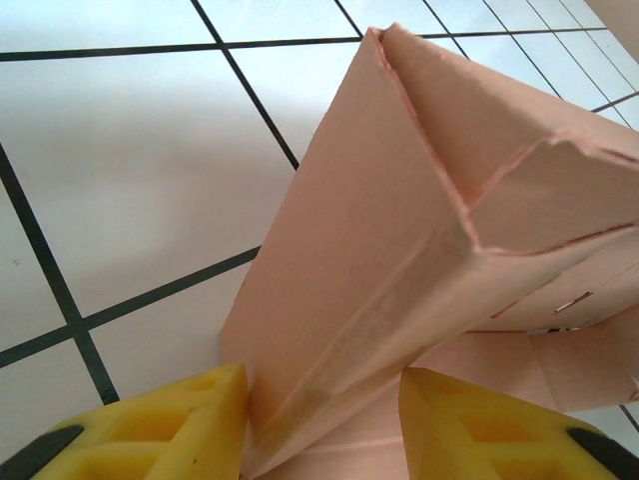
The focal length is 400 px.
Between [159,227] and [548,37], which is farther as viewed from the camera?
[548,37]

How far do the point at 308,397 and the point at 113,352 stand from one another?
0.225ft

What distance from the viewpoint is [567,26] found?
1.486ft

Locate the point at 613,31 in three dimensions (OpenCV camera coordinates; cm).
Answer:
(42.9, -30.5, 56.8)

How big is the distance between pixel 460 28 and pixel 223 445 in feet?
1.14

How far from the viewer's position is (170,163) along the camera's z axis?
147 mm

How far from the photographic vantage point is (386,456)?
0.421ft

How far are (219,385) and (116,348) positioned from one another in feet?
0.17

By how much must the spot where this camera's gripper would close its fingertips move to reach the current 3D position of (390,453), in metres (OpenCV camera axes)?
(0.023, 0.035, 0.036)

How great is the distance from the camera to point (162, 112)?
15.6 centimetres

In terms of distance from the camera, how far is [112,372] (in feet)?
0.36

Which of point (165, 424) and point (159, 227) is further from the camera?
point (159, 227)

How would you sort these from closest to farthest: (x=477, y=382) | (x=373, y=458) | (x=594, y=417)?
(x=373, y=458)
(x=477, y=382)
(x=594, y=417)

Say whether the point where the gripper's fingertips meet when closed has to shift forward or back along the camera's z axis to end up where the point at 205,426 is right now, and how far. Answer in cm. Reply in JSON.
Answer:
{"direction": "back", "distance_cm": 2.9}

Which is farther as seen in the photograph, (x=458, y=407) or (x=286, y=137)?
(x=286, y=137)

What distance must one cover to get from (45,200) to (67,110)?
3.7cm

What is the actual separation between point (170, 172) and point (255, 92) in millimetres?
63

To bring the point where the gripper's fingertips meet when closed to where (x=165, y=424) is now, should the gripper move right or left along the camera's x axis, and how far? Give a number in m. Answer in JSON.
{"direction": "left", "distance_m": 0.030}

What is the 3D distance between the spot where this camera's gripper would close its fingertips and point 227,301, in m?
0.05

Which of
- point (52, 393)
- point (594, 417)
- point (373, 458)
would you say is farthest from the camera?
point (594, 417)

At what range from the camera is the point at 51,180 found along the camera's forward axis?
0.412ft

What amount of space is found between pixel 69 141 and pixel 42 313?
60 millimetres

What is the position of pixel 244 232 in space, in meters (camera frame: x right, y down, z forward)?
(-0.028, -0.004, 0.148)

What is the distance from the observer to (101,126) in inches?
5.56

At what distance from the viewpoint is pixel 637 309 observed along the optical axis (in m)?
0.20

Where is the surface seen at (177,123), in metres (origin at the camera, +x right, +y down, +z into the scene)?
(-0.056, -0.047, 0.156)

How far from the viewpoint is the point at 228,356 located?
0.395 ft
